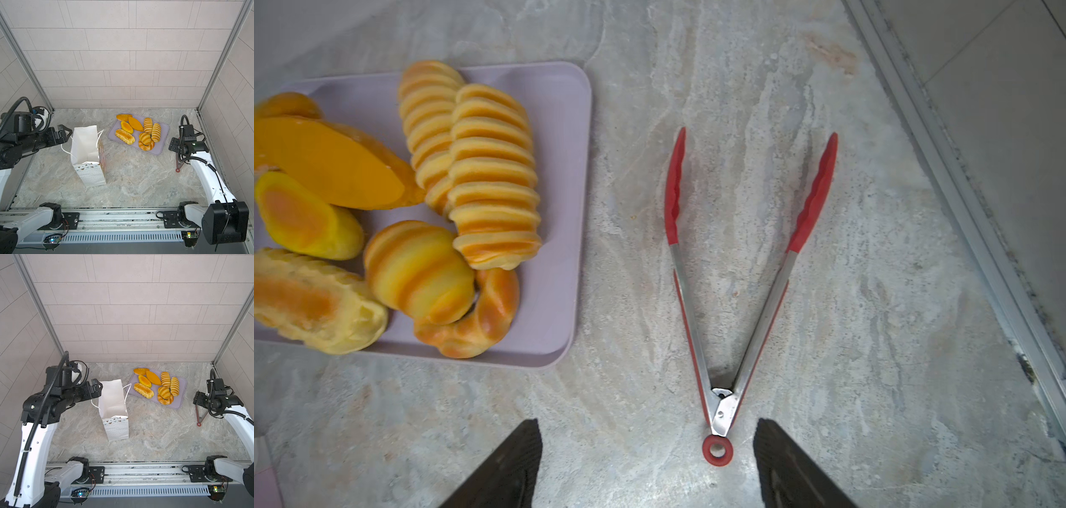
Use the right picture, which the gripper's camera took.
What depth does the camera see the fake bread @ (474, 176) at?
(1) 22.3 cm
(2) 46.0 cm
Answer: 1
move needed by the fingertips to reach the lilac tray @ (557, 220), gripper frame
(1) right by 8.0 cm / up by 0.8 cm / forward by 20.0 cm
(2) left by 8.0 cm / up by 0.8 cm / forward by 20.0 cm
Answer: 2
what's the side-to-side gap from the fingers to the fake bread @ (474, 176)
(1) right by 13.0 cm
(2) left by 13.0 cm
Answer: 2
